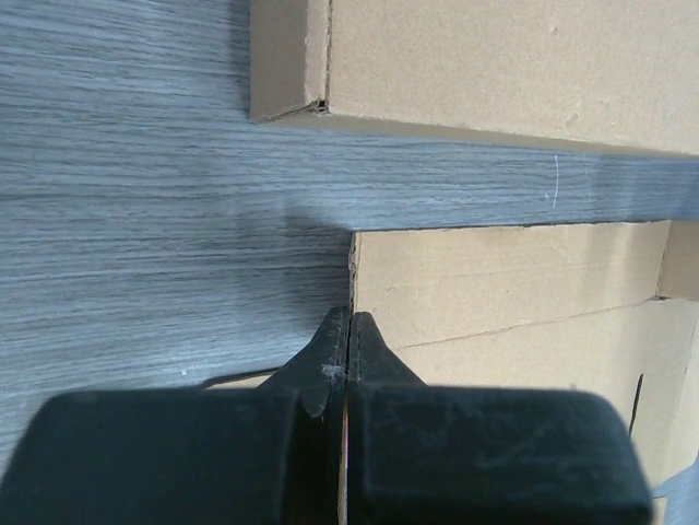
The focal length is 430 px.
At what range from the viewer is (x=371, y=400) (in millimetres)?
40

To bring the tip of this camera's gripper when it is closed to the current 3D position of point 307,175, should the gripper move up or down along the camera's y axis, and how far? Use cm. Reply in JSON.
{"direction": "up", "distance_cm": 5.3}

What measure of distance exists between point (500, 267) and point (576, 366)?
0.362 feet

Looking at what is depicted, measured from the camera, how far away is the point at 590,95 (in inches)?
5.91

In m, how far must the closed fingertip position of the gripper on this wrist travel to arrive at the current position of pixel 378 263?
0.053

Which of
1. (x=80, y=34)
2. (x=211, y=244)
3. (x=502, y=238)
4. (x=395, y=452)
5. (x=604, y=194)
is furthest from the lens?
(x=604, y=194)

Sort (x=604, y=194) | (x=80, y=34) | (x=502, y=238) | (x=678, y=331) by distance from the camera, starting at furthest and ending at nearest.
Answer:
(x=678, y=331), (x=604, y=194), (x=502, y=238), (x=80, y=34)

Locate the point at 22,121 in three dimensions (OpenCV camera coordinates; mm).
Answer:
(-99, -43, 128)

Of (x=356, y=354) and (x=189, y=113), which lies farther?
(x=189, y=113)

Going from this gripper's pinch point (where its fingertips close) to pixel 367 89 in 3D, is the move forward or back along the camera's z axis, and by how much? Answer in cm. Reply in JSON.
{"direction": "back", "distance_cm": 3.7}

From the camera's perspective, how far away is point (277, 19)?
0.397ft

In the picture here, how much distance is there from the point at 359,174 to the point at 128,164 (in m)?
0.089

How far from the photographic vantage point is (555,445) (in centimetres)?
3.2

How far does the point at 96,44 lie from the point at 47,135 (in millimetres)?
32

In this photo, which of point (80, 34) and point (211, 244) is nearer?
point (80, 34)

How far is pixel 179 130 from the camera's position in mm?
148

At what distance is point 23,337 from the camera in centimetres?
14.1

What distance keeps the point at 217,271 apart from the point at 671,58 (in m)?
0.195

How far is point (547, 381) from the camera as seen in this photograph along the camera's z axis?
0.901 feet

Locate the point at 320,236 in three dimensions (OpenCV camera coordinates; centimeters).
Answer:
(-1.2, -1.2, 18.2)

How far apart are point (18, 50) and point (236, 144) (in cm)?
6.7

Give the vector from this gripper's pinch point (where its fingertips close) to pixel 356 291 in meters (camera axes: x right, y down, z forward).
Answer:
(0.005, -0.005, 0.045)

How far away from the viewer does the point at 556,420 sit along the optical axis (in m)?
0.033

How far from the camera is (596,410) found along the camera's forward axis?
1.33 inches

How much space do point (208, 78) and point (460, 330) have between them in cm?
16.9

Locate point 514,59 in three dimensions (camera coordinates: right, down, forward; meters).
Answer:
(0.051, -0.063, 0.131)
